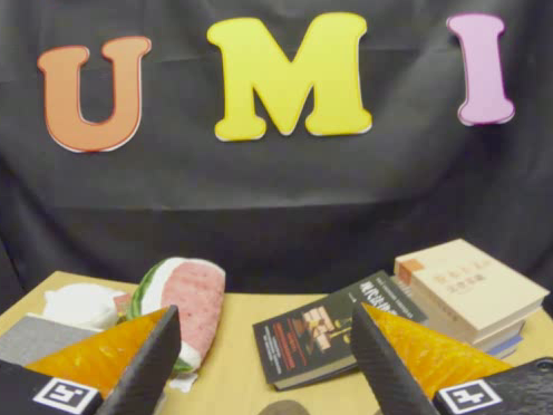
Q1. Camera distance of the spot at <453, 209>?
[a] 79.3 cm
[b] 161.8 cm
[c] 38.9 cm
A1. a

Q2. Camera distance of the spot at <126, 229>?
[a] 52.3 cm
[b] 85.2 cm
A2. b

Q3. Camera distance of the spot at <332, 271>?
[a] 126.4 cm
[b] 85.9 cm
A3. b

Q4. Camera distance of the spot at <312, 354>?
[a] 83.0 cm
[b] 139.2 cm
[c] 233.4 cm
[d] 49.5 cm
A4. d

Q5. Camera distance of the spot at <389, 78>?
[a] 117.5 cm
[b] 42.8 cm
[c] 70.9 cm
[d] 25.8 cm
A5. c

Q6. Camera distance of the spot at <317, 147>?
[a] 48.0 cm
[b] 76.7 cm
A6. b

